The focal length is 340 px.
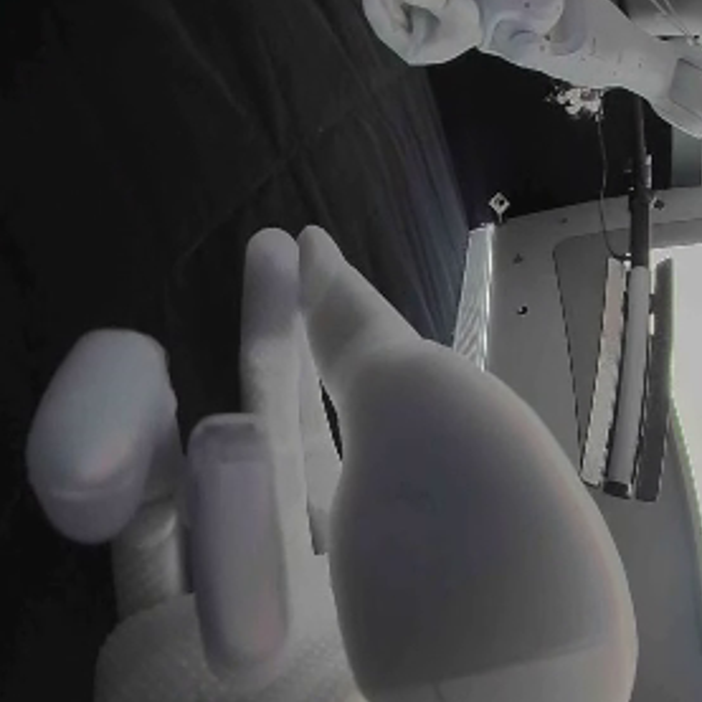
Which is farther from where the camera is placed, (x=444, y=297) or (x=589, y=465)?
(x=444, y=297)

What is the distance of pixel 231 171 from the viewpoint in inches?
30.63

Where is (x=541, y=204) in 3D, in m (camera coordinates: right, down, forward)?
(1.762, -1.149, 2.813)

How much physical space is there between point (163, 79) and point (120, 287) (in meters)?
0.392

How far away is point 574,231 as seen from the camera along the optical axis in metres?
2.453

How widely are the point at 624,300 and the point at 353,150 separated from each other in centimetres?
110.6

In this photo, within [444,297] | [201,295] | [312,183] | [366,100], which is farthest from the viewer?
[444,297]

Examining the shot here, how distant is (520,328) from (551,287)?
0.402 m

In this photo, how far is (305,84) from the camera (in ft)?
3.489

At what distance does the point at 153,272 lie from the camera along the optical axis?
59.0 centimetres

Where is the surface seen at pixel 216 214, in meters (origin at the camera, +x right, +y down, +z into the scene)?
(-0.307, -0.254, 0.733)

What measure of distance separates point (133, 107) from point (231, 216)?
304 millimetres

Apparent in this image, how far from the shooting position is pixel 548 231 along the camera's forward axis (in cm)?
264.5

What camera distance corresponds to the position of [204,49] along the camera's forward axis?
27.61 inches

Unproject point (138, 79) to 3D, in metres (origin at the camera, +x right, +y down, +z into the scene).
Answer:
(-0.443, -0.456, 0.556)

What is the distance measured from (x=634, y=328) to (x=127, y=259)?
91.8 centimetres

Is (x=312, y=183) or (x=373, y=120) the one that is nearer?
(x=312, y=183)

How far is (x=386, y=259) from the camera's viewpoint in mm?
1487

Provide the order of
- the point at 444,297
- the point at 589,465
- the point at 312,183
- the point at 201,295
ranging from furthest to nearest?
the point at 444,297 → the point at 312,183 → the point at 201,295 → the point at 589,465

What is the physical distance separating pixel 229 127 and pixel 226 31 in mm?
254

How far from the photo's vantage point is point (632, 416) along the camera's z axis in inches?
17.22

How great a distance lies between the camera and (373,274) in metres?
1.370

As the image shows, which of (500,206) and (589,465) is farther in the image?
(500,206)
